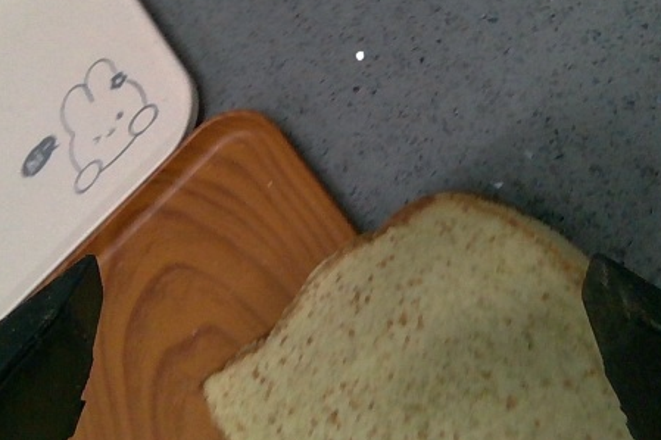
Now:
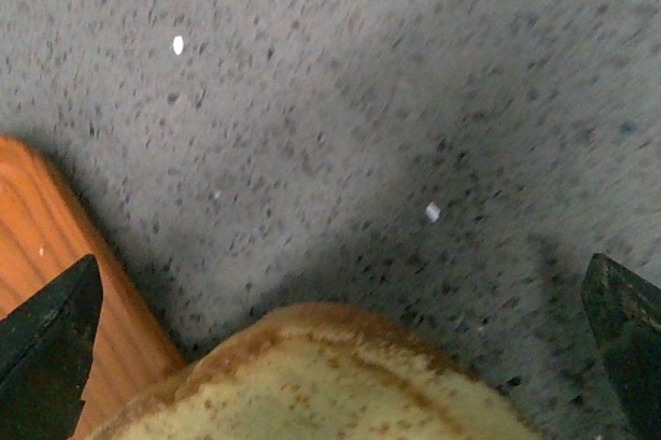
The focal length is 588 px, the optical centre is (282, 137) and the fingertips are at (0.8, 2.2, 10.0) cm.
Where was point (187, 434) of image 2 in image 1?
[379, 256]
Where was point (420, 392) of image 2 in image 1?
[511, 219]
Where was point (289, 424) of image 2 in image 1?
[439, 243]
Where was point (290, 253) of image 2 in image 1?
[434, 181]
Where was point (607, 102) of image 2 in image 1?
[645, 84]
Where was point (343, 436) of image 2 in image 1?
[469, 245]
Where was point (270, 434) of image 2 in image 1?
[428, 250]
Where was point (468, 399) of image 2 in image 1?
[537, 225]
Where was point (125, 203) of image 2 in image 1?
[325, 154]
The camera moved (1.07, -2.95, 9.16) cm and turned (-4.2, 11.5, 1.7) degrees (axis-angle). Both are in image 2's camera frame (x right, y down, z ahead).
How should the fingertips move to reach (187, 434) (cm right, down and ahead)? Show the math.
In image 1: (379, 256)
Lens distortion: small
Corrected for the turn = (379, 256) rotated by (4.2, -11.5, -1.7) degrees = (262, 209)
Disparity in y = 209 - 434 = -225 px
Pixels from centre = 209 - 137 = 72 px
Depth = (focal length · move down - pixels from centre · move ahead) / disparity = (588 · (-2.95) - 72 · 9.16) / (-225) = (-1734.6 - 659.52) / (-225) = -2394.12 / (-225) = 10.6 cm
Right of the camera = (x - centre x) · depth / focal length = (187 - 282) · 10.6 / 588 = -1.7 cm
Down from the camera = (y - centre y) · depth / focal length = (434 - 137) · 10.6 / 588 = 5.4 cm
From the fingertips = (right, down, depth) - fingertips = (-1.7, 5.4, 10.6) - (0.8, 2.2, 10.0) = (-2.5, 3.2, 0.6) cm
Between the fingers? no
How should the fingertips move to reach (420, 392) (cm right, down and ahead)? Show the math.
In image 1: (511, 219)
Lens distortion: small
Corrected for the turn = (511, 219) rotated by (4.2, -11.5, -1.7) degrees = (384, 167)
Disparity in y = 167 - 392 = -225 px
Pixels from centre = 167 - 137 = 30 px
Depth = (focal length · move down - pixels from centre · move ahead) / disparity = (588 · (-2.95) - 30 · 9.16) / (-225) = (-1734.6 - 274.8) / (-225) = -2009.4 / (-225) = 8.9 cm
Right of the camera = (x - centre x) · depth / focal length = (420 - 282) · 8.9 / 588 = 2.1 cm
Down from the camera = (y - centre y) · depth / focal length = (392 - 137) · 8.9 / 588 = 3.9 cm
From the fingertips = (right, down, depth) - fingertips = (2.1, 3.9, 8.9) - (0.8, 2.2, 10.0) = (1.3, 1.7, -1.1) cm
Between the fingers? yes
